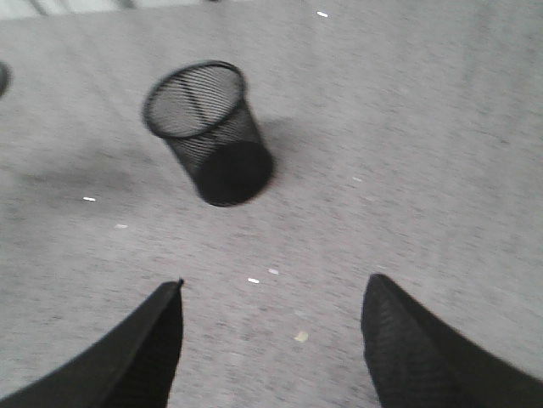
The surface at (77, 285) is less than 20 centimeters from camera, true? no
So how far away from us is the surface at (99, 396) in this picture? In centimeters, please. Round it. 6 centimeters
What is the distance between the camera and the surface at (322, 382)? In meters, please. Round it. 0.27 meters
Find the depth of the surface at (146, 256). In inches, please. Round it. 15 inches
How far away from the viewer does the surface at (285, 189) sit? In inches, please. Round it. 15 inches
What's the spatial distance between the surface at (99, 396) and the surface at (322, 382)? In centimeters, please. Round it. 23 centimeters
